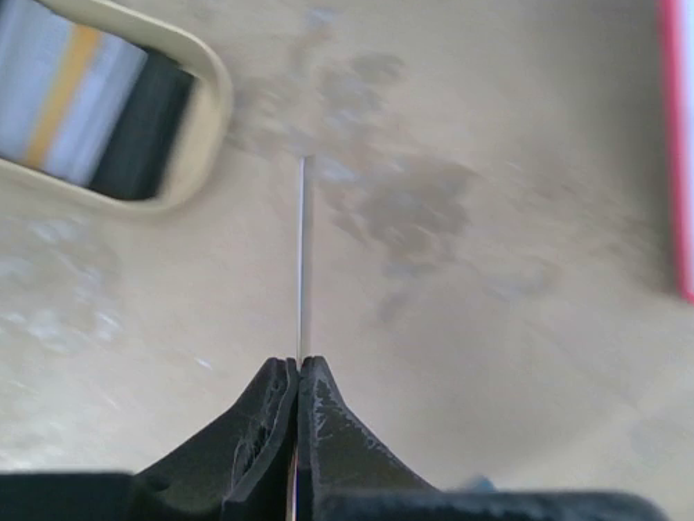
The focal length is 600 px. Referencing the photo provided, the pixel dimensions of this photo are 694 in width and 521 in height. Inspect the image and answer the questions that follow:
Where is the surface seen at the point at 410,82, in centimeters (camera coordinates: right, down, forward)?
(4.1, -11.5, 38.9)

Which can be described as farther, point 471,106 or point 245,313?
point 471,106

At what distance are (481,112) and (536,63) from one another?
0.190 feet

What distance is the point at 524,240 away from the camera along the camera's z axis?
392 millimetres

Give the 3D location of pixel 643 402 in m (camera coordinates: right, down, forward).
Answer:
(0.196, 0.094, 0.396)

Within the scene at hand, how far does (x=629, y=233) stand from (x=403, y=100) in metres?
0.179

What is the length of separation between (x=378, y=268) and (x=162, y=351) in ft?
0.447

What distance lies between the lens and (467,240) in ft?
1.255

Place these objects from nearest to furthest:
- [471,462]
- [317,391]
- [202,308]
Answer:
[317,391]
[202,308]
[471,462]

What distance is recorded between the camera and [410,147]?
0.383 metres

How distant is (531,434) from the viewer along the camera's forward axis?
0.375 meters

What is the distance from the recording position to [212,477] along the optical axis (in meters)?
0.074

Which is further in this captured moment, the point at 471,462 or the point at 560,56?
the point at 560,56

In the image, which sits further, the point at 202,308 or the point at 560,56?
the point at 560,56

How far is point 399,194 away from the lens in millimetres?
376

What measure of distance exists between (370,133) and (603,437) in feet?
0.807

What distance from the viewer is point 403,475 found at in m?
0.077

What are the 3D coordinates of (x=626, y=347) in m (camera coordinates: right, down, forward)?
(0.186, 0.058, 0.399)

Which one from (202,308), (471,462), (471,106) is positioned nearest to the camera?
(202,308)

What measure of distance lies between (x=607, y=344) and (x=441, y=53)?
22.1 centimetres

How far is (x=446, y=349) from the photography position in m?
0.370

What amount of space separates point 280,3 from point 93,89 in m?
0.131

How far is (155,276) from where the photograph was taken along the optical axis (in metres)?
0.335
